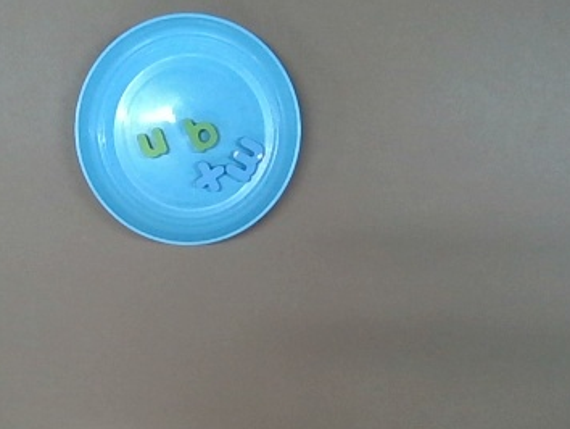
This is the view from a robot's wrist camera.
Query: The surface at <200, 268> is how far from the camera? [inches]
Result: 23.3 inches.
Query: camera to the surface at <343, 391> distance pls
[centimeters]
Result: 61.6 centimeters.
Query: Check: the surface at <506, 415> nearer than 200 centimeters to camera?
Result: Yes.
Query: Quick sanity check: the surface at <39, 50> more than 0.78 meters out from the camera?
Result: No.
